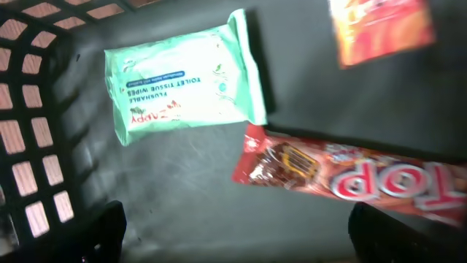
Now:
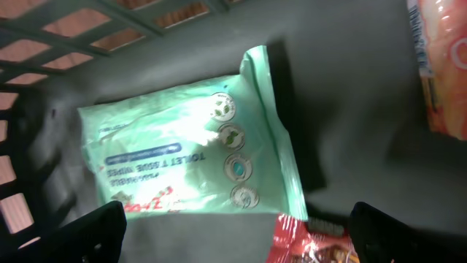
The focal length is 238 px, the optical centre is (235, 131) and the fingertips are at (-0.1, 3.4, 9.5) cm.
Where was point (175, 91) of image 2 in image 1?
[182, 36]
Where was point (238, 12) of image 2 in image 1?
out of view
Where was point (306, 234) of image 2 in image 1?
[265, 137]
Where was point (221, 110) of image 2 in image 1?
[214, 46]
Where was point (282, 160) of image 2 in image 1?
[251, 84]
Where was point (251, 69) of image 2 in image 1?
[234, 23]
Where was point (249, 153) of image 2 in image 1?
[230, 77]
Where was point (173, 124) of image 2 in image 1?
[180, 57]
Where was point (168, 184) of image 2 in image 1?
[173, 99]
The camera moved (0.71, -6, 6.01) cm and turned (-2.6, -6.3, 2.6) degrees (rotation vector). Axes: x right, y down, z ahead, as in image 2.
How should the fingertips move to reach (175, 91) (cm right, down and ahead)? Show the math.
Match in image 1: (182, 36)
Lens distortion: small
With the camera's turn undone = (182, 36) rotated by (2.6, 6.3, -2.6) degrees = (204, 27)
Shift in y = 27 - 91 = -64 px
Pixels from centre = 27 - 131 = -104 px
Depth = (focal length · move down - pixels from centre · move ahead) / shift = (238 · (-6) - (-104) · 6.01) / (-64) = (-1428 - (-625.04)) / (-64) = -802.96 / (-64) = 12.5 cm
Right of the camera = (x - centre x) · depth / focal length = (175 - 235) · 12.5 / 238 = -3.2 cm
Down from the camera = (y - centre y) · depth / focal length = (91 - 131) · 12.5 / 238 = -2.1 cm
Offset = (right, down, depth) - fingertips = (-3.2, -2.1, 12.5) - (-0.1, 3.4, 9.5) = (-3.1, -5.5, 3.0) cm
Between the fingers? no
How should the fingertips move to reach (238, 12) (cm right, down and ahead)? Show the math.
Match in image 1: out of view, so can't triangulate
Depth by eye ≈ 11.7 cm
Right of the camera = (x - centre x) · depth / focal length = (238 - 235) · 11.7 / 238 = 0.1 cm
Down from the camera = (y - centre y) · depth / focal length = (12 - 131) · 11.7 / 238 = -5.8 cm
Offset = (right, down, depth) - fingertips = (0.1, -5.8, 11.7) - (-0.1, 3.4, 9.5) = (0.2, -9.2, 2.2) cm
Between the fingers? no
